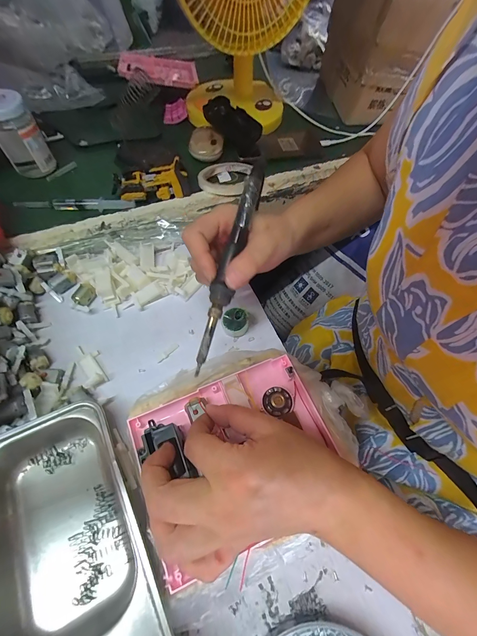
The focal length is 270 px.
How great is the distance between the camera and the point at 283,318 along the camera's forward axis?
0.935 m

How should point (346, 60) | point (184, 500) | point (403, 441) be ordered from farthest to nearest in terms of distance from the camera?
1. point (346, 60)
2. point (403, 441)
3. point (184, 500)

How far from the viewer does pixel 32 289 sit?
1.122ft

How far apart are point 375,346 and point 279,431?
0.176 metres

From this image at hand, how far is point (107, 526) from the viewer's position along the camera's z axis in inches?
8.94

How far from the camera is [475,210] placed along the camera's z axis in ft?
0.544

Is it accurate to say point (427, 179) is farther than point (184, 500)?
Yes

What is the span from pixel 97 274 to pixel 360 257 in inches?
26.16

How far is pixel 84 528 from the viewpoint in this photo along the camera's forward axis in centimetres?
22.6

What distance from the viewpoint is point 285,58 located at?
2.345 ft

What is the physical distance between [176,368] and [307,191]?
369 mm

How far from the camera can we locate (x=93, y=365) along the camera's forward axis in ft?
0.994

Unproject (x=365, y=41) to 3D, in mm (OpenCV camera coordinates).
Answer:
(216, -466, 494)

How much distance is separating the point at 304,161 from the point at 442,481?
1.725 ft

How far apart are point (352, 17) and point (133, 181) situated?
488 millimetres

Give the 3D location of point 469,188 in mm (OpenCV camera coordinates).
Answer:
(139, -77, 169)

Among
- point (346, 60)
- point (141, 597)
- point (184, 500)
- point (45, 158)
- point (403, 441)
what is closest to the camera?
point (184, 500)

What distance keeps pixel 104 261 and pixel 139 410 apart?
0.732 ft

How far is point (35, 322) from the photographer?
0.324 metres

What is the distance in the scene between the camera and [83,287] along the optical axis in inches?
13.36

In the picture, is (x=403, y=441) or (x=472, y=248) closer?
(x=472, y=248)

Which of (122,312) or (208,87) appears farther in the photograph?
(208,87)

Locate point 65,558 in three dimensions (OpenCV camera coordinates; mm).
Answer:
(-142, 199, 214)
